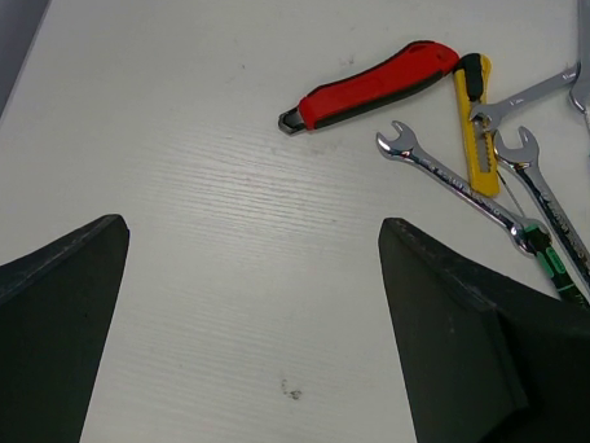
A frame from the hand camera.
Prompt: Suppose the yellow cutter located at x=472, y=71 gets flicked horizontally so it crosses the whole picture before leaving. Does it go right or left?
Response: Left.

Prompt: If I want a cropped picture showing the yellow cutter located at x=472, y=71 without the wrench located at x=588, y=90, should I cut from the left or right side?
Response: Right.

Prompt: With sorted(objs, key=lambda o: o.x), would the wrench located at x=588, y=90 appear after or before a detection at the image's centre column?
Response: After.

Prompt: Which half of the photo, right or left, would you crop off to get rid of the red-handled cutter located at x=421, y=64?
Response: Right.

